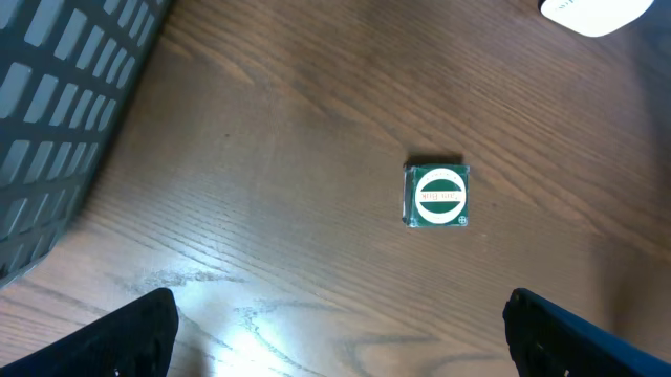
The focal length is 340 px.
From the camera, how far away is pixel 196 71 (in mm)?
320

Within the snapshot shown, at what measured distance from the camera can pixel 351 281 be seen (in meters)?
0.360

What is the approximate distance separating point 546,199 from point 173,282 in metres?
0.417

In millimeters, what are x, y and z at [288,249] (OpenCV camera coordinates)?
(-49, 61, 346)

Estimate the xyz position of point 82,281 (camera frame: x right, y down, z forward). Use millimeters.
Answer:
(-238, 86, 314)

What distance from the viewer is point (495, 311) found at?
1.289 feet

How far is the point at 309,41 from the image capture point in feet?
1.106

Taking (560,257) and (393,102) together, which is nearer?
(393,102)

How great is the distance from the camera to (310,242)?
13.78 inches

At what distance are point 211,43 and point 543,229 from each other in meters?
0.414

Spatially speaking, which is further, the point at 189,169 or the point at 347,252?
the point at 347,252

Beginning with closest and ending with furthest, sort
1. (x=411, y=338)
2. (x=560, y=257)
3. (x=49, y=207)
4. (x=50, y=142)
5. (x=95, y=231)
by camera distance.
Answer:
(x=50, y=142) < (x=49, y=207) < (x=95, y=231) < (x=411, y=338) < (x=560, y=257)

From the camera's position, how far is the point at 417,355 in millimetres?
379

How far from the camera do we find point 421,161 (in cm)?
36.6

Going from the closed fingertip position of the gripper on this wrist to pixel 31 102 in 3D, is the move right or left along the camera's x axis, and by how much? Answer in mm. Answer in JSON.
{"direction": "left", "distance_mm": 151}

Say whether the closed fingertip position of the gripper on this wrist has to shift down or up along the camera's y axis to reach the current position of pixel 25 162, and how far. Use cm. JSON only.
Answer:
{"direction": "up", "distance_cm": 4.8}

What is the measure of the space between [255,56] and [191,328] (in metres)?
0.275

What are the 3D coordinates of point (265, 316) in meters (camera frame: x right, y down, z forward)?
(-0.073, 0.130, 0.347)

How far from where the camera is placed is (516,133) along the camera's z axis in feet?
1.258

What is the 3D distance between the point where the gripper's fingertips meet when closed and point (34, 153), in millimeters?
199

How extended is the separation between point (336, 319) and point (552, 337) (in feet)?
1.021

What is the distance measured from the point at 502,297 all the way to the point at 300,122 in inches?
12.00

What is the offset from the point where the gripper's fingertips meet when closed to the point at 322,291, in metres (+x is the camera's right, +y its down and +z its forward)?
(-0.015, 0.073, 0.260)

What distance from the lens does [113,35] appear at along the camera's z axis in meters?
0.216

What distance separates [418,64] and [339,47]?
0.086m

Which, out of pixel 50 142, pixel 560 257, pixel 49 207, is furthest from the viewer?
pixel 560 257

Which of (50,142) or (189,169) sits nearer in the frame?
(50,142)
